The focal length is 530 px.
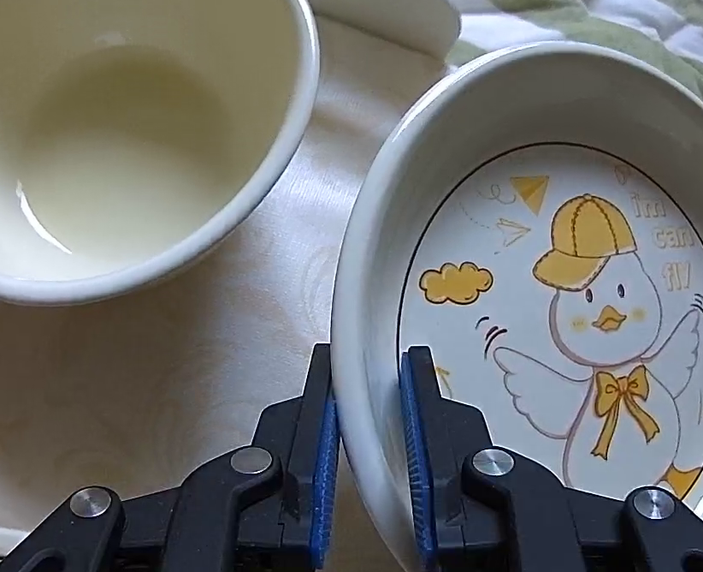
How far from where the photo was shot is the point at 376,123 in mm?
170

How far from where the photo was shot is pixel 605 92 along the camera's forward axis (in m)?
0.141

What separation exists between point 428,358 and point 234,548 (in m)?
0.062

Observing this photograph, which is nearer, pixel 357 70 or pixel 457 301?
pixel 457 301

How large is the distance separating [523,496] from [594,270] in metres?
0.100

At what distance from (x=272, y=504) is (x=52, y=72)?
14.6 cm

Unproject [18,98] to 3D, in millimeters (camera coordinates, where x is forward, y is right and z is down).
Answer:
(136, -107, -56)

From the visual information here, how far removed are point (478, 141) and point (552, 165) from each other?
0.030m

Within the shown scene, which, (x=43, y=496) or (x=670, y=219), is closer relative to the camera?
(x=43, y=496)

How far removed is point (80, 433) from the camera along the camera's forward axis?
137mm

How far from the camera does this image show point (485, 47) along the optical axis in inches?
16.01

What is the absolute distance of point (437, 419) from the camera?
0.094 meters

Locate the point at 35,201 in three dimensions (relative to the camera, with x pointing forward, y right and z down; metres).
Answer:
(0.148, -0.103, -0.025)

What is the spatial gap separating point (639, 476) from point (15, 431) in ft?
0.629

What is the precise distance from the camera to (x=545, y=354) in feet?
0.468

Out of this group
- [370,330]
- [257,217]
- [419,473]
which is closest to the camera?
[419,473]

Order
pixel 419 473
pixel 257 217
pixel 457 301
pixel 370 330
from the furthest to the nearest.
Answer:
1. pixel 257 217
2. pixel 457 301
3. pixel 370 330
4. pixel 419 473

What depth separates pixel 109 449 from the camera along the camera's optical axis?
0.452 feet

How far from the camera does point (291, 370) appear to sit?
0.153 meters

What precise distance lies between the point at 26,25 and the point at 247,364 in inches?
4.86

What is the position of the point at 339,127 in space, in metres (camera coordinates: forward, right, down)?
(0.168, -0.004, -0.052)

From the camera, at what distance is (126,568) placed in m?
0.068
